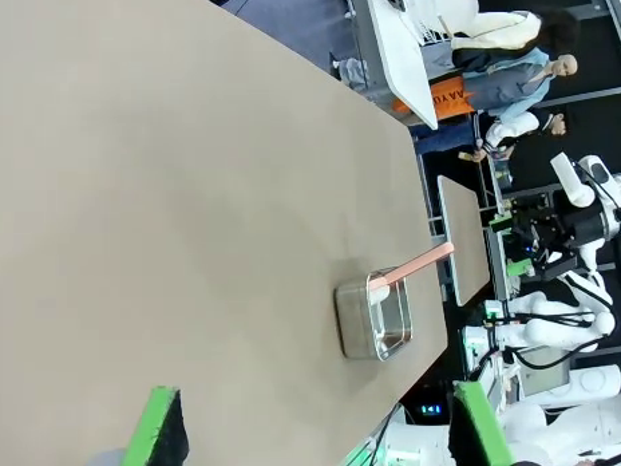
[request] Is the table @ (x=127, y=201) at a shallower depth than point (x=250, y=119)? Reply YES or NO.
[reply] YES
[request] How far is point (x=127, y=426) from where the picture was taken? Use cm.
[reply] Somewhere near 32.4 centimetres.
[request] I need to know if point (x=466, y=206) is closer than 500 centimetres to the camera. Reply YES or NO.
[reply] YES
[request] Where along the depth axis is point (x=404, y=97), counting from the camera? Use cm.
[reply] Around 141.6 centimetres.
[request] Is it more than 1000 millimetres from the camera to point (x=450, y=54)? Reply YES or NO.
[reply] YES
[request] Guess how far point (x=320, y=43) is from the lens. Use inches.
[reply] 134.5 inches from the camera.
